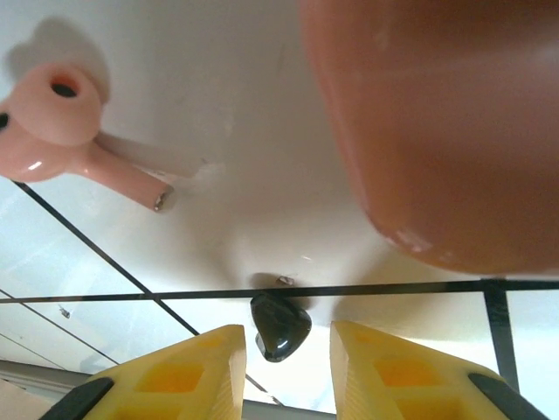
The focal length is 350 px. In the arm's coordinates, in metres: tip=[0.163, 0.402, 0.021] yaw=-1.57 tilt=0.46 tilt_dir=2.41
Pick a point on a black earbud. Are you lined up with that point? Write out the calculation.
Black earbud: pixel (279, 325)
Spot straight below the gripper: (286, 341)
Error right in the picture ≈ -0.002 m
Error up in the picture ≈ 0.009 m
Picture right, in the arm's axes = (cos(yaw), sin(yaw)) = (cos(-1.57), sin(-1.57)) = (0.001, -1.000)
Picture up, in the arm's axes = (-sin(yaw), cos(yaw)) = (1.000, 0.001)
Move = error right × picture right + error up × picture up = -0.002 × (0.001, -1.000) + 0.009 × (1.000, 0.001) = (0.009, 0.002) m
Target = tip + move = (0.163, 0.402) + (0.009, 0.002) = (0.172, 0.404) m
Length of the move = √(0.009² + 0.002²) = 0.009 m
Lined up (within 0.02 m)? 0.009 < 0.02, so yes
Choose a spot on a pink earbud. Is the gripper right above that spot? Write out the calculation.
Pink earbud: pixel (65, 122)
Spot straight below the gripper: (286, 341)
Error right in the picture ≈ -0.034 m
Error up in the picture ≈ 0.064 m
Picture right, in the arm's axes = (cos(yaw), sin(yaw)) = (cos(-1.57), sin(-1.57)) = (0.001, -1.000)
Picture up, in the arm's axes = (-sin(yaw), cos(yaw)) = (1.000, 0.001)
Move = error right × picture right + error up × picture up = -0.034 × (0.001, -1.000) + 0.064 × (1.000, 0.001) = (0.064, 0.034) m
Target = tip + move = (0.163, 0.402) + (0.064, 0.034) = (0.227, 0.436) m
Length of the move = √(0.064² + 0.034²) = 0.072 m
Lined up (within 0.02 m)? 0.072 ≥ 0.02, so no
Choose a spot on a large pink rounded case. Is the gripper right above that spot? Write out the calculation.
Large pink rounded case: pixel (437, 131)
Spot straight below the gripper: (286, 341)
Error right in the picture ≈ 0.020 m
Error up in the picture ≈ 0.065 m
Picture right, in the arm's axes = (cos(yaw), sin(yaw)) = (cos(-1.57), sin(-1.57)) = (0.001, -1.000)
Picture up, in the arm's axes = (-sin(yaw), cos(yaw)) = (1.000, 0.001)
Move = error right × picture right + error up × picture up = 0.020 × (0.001, -1.000) + 0.065 × (1.000, 0.001) = (0.065, -0.020) m
Target = tip + move = (0.163, 0.402) + (0.065, -0.020) = (0.228, 0.382) m
Length of the move = √(0.065² + (-0.020)²) = 0.068 m
Lined up (within 0.02 m)? 0.068 ≥ 0.02, so no
